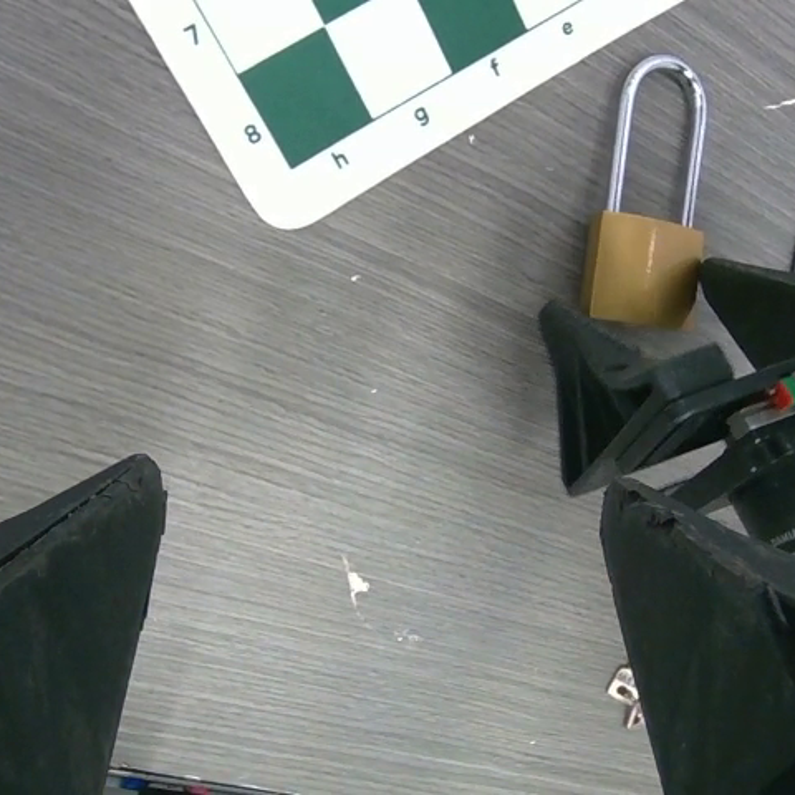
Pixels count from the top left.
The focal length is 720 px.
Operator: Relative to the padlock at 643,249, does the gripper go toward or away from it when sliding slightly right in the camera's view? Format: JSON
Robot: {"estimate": "toward"}
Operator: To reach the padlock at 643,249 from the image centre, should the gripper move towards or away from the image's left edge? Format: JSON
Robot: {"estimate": "away from"}
